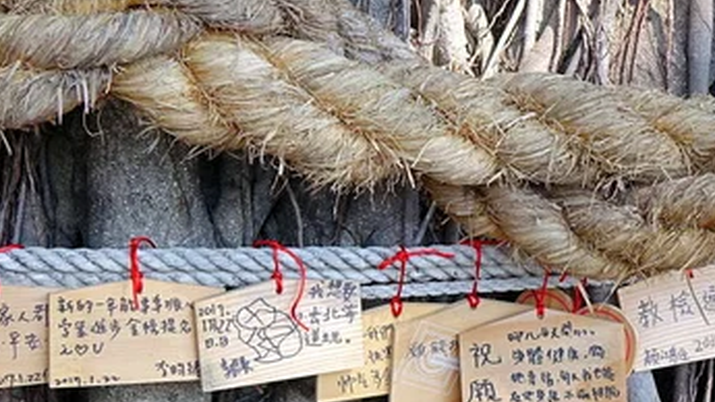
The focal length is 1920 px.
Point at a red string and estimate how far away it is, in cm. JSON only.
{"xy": [280, 276], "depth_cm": 102.5}
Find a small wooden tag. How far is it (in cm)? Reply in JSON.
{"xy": [544, 374], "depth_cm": 108.3}
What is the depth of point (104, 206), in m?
1.057
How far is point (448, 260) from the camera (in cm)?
106.3
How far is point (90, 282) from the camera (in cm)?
101.0
